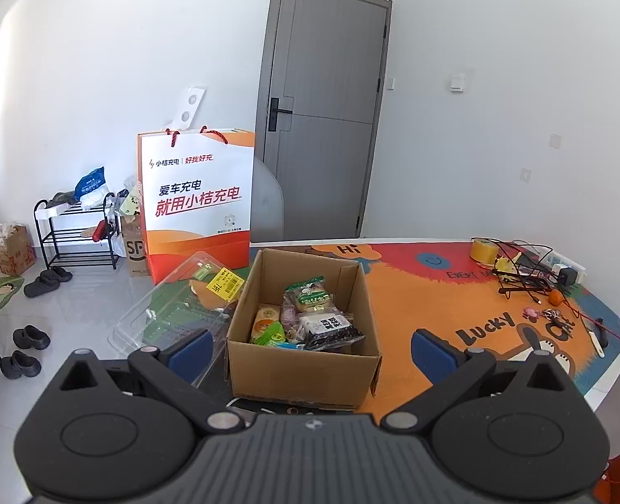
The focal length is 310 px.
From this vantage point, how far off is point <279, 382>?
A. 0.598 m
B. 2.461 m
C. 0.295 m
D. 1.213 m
C
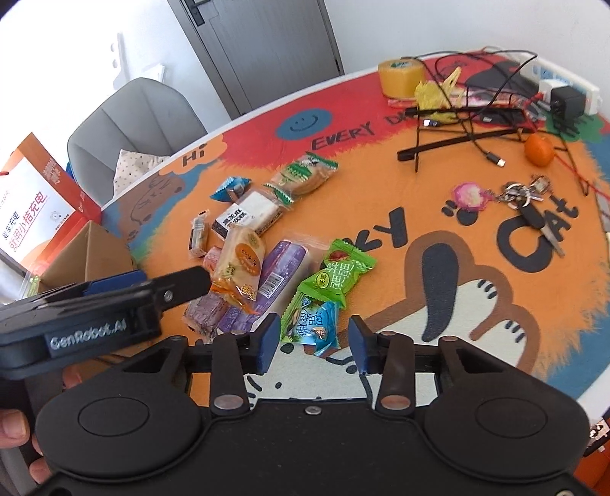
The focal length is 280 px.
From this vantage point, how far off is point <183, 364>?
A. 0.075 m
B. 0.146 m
A
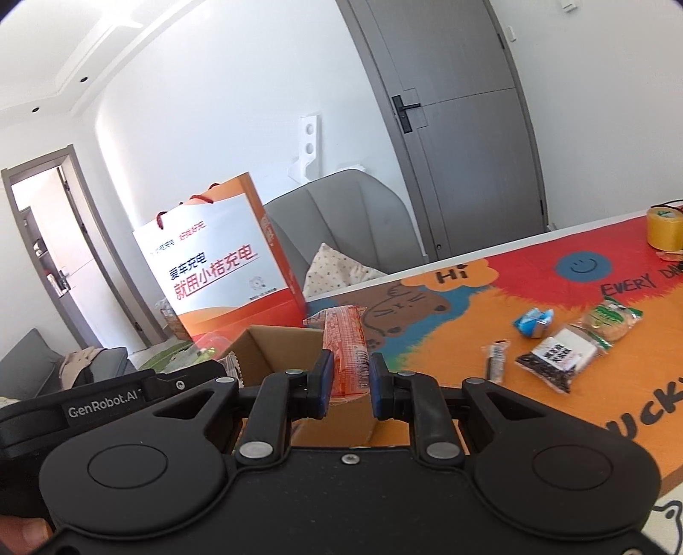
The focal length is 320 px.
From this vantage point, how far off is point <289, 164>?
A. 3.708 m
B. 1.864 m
B
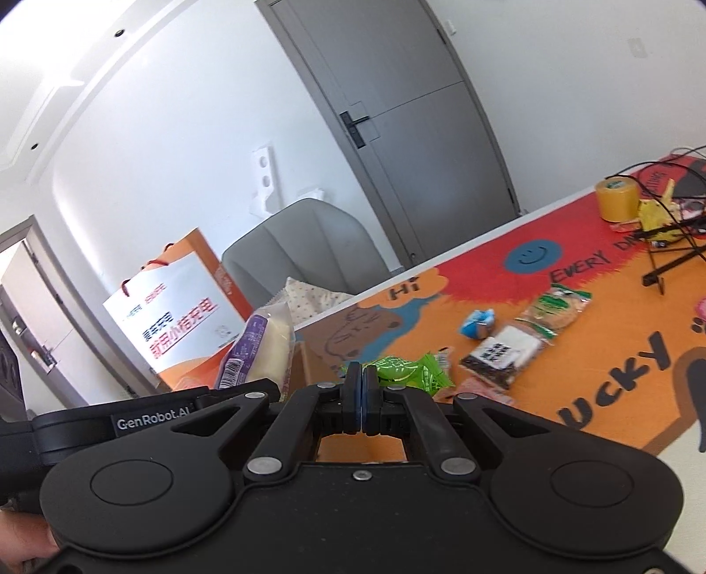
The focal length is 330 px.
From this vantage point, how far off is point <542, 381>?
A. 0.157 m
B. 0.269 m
B
